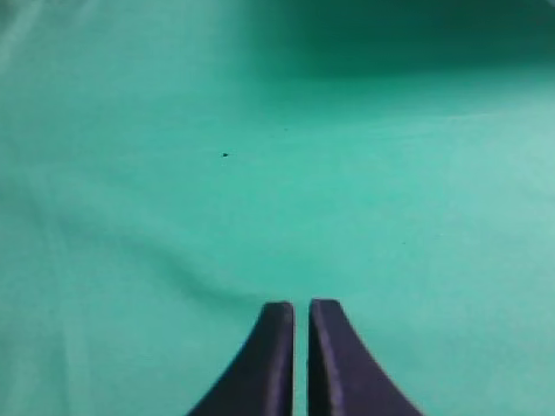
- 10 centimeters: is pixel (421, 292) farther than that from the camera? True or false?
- True
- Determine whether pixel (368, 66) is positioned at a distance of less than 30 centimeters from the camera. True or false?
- False
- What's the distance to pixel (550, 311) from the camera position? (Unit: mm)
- 269 millimeters
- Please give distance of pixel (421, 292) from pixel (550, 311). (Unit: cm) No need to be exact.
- 6 centimeters
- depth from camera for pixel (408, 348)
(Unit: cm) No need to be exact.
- 26 centimeters
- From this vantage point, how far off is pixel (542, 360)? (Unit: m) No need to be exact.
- 0.25 meters
